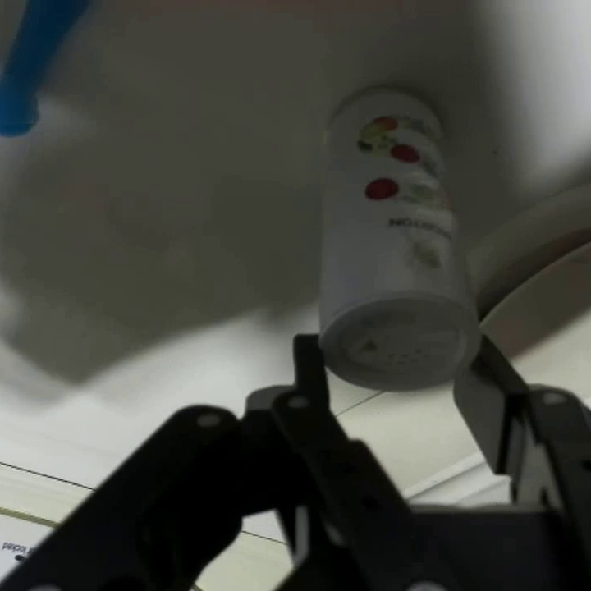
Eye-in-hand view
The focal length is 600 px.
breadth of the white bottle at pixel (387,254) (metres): 0.036
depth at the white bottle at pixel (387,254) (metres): 0.148
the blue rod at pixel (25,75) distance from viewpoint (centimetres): 18.3
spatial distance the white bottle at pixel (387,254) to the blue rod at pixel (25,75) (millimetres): 124
